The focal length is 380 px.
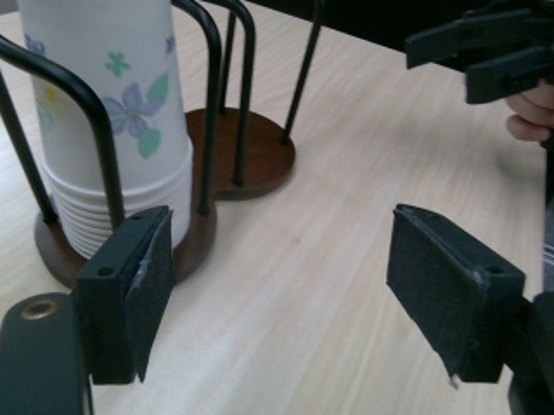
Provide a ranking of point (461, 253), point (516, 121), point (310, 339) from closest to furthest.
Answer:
point (461, 253) < point (310, 339) < point (516, 121)

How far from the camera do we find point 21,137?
0.165 m

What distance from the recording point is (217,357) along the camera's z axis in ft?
0.608

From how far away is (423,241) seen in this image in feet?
0.293

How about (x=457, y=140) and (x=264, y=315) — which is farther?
(x=457, y=140)

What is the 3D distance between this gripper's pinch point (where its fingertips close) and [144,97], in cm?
8.0

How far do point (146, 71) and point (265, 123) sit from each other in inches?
7.30

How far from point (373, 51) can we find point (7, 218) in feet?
1.524

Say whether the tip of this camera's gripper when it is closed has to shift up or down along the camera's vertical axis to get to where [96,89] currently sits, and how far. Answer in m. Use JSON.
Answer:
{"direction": "up", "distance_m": 0.051}

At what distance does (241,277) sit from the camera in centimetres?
22.2

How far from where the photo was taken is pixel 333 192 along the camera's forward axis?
0.290 meters

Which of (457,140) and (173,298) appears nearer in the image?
(173,298)

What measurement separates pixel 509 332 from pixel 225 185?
20.7cm

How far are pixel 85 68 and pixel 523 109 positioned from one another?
0.985 feet

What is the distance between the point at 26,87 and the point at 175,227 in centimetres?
23.9

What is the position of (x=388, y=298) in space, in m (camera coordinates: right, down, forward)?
(0.066, 0.054, 0.230)

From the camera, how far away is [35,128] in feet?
0.928

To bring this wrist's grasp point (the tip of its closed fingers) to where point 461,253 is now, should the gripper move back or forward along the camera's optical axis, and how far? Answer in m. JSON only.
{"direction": "back", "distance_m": 0.035}

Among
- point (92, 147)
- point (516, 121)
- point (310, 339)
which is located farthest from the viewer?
point (516, 121)

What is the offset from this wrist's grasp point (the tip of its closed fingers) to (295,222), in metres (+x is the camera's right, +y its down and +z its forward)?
(0.012, 0.003, 0.147)

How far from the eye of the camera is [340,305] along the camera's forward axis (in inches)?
8.66

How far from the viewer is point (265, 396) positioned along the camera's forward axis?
0.177 meters

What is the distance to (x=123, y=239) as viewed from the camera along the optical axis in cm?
7.8

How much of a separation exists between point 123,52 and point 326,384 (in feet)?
0.565

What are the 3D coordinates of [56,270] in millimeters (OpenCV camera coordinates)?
(-117, 34, 190)

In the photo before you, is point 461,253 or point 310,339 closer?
point 461,253

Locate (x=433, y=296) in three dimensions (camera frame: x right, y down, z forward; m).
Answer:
(0.034, 0.020, 0.085)
